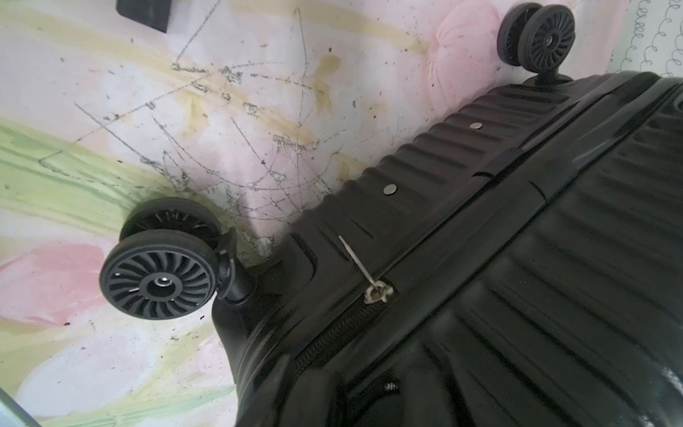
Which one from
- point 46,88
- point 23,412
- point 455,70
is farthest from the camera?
point 455,70

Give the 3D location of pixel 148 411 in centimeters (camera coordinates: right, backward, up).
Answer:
(-14.5, -24.8, -14.1)

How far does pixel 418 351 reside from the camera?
0.392 feet

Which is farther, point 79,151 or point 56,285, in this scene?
point 56,285

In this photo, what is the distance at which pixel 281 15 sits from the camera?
178 mm

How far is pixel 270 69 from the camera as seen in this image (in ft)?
0.614

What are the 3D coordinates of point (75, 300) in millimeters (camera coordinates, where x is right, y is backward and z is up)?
(-152, -191, -47)

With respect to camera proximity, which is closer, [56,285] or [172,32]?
[172,32]

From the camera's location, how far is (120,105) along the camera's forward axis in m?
0.162

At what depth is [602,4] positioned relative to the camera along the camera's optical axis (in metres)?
0.337

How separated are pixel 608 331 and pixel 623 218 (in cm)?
5.6

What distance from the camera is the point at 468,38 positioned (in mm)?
253

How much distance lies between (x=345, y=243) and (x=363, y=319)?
2.07 inches

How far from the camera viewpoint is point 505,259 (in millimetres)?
132

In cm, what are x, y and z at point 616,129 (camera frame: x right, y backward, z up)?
(15.8, -15.5, 4.5)

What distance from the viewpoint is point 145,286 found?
0.529ft

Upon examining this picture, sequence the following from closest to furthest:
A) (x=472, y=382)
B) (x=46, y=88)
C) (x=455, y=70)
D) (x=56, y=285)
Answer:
(x=472, y=382) < (x=46, y=88) < (x=56, y=285) < (x=455, y=70)

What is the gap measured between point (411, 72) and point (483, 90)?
0.103 meters

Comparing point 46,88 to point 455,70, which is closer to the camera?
point 46,88

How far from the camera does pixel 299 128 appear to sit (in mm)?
212

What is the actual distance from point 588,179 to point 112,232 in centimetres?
26.4

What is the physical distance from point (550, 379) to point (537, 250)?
0.053 meters

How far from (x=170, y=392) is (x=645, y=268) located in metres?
0.311
